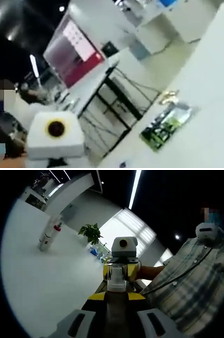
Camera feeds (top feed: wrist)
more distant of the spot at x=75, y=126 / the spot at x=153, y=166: the spot at x=153, y=166
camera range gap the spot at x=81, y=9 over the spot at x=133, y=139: 156.3 inches
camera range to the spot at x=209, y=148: 10.6 inches
